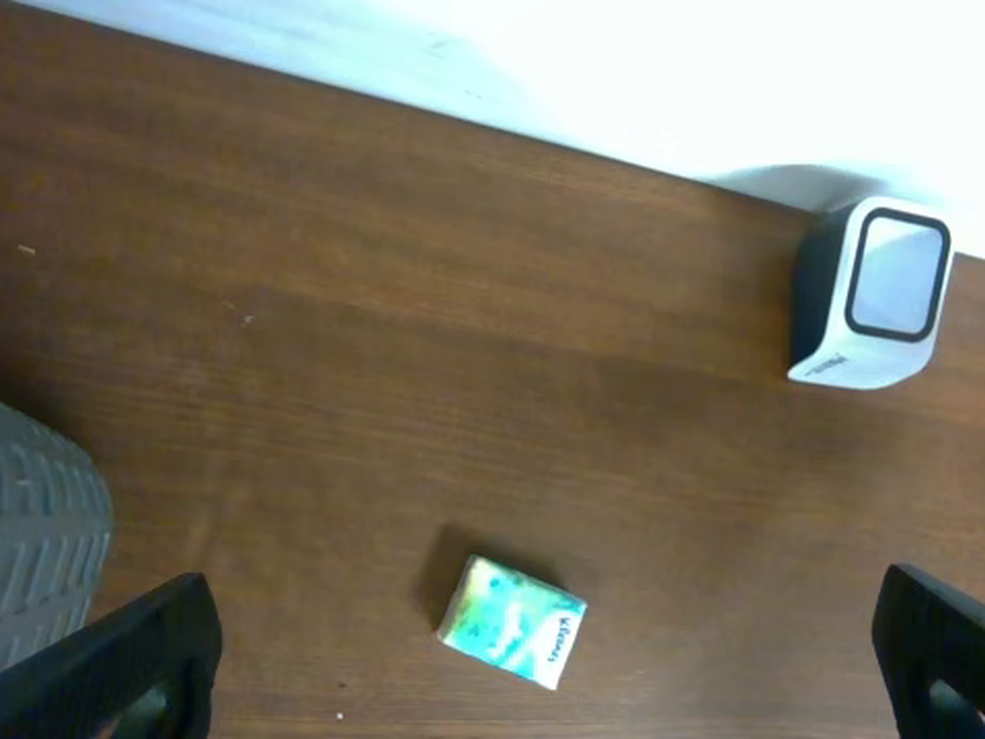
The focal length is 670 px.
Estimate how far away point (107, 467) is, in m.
0.38
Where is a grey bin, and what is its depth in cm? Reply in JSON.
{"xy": [1, 491], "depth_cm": 22.1}
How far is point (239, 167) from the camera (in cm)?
42.8
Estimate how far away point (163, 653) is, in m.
0.08
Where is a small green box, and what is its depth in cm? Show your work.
Position in the image: (511, 625)
Endpoints: (454, 597), (572, 646)
Apparent size = sqrt((572 - 454)**2 + (646 - 597)**2) = 128 px
Real size ~ 7.6 cm
Distance from the camera = focal length * real size / apparent size = 670 * 7.6 / 128 = 39.8 cm
